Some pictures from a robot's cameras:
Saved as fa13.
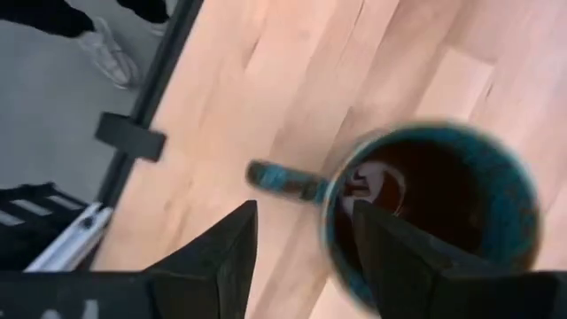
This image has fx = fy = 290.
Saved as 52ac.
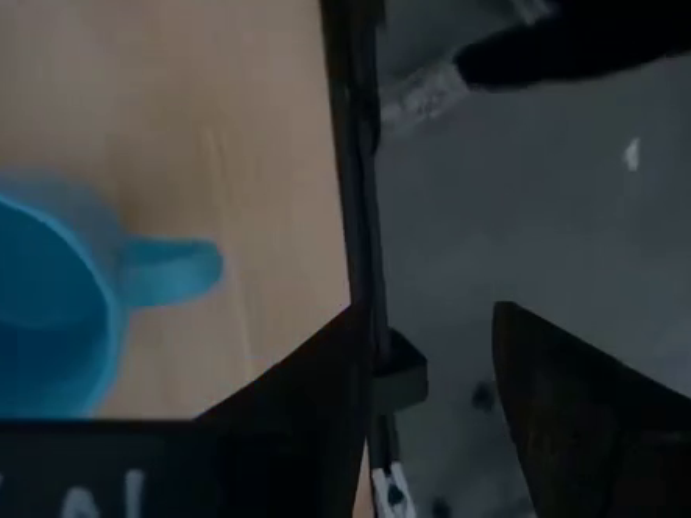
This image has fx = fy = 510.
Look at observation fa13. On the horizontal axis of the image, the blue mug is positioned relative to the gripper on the right.
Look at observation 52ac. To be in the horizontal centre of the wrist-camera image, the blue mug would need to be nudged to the right.
